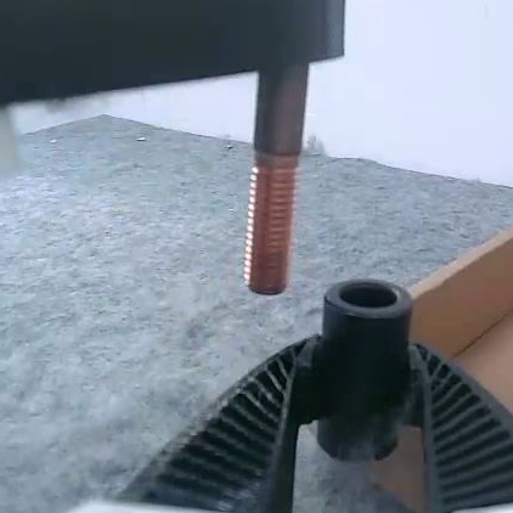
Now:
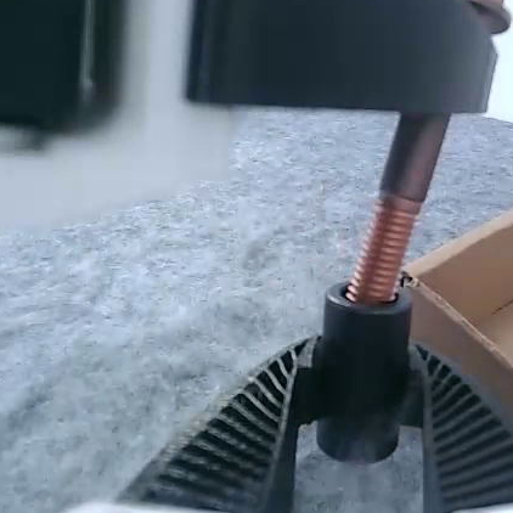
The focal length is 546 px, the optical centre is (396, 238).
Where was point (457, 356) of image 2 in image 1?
hidden
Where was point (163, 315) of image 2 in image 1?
[93, 407]
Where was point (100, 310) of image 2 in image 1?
[27, 407]
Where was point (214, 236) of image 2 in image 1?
[152, 317]
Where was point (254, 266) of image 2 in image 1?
[193, 345]
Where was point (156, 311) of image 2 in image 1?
[86, 403]
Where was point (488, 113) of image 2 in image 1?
[430, 170]
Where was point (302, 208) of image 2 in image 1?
[243, 280]
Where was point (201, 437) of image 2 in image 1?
on the gripper
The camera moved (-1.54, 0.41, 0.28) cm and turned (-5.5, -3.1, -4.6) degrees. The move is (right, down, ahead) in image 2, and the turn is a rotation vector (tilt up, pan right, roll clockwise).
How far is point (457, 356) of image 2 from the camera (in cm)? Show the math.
Match in image 1: hidden, so can't triangulate
Estimated depth ≈ 15.9 cm
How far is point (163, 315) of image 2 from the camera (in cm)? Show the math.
Match in image 1: (93, 407)
Lens distortion: small
Without the rotation = (93, 407) rotated by (5.5, 3.1, 4.6) degrees = (127, 325)
Disparity in x = 127 - 163 = -36 px
Pixels from centre = 127 - 396 = -269 px
Depth = (focal length × move right - pixels from centre × move ahead) / disparity = (546 × (-1.54) - (-269) × 0.28) / (-36) = (-840.84 - (-75.32)) / (-36) = -765.52 / (-36) = 21.3 cm
